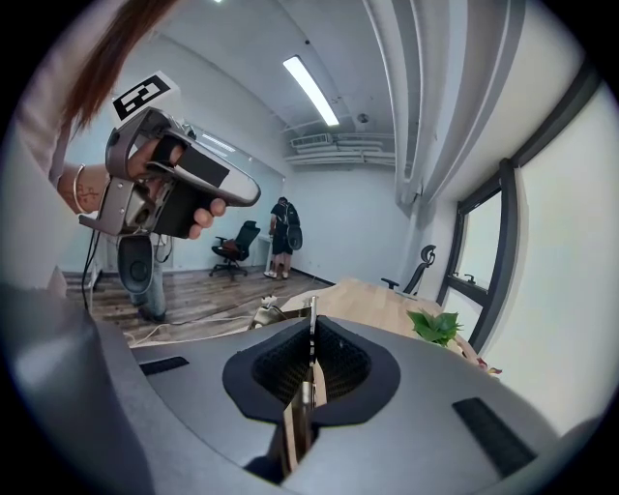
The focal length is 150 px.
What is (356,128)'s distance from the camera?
2272 mm

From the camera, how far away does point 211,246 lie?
239.6 cm

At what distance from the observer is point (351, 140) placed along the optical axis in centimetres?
246.2

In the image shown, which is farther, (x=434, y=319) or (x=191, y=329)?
(x=191, y=329)

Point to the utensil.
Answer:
(312, 316)

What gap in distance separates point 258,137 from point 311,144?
1.15m

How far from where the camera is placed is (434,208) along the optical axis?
4.811 ft

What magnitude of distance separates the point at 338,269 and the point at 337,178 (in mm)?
2045

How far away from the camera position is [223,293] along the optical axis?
5.712 feet

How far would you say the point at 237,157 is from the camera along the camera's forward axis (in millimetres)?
2442

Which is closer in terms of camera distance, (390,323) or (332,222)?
(390,323)

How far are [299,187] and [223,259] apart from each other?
2.47m

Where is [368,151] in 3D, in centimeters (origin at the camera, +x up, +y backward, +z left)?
(178.1, -236.3, -98.1)

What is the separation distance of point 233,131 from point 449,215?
11.918ft

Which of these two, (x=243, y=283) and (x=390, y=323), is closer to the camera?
(x=390, y=323)

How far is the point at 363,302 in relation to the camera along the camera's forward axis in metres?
0.73

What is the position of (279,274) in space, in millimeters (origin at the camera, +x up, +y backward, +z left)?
(-598, -3069, 785)

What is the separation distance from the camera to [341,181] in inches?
121.19
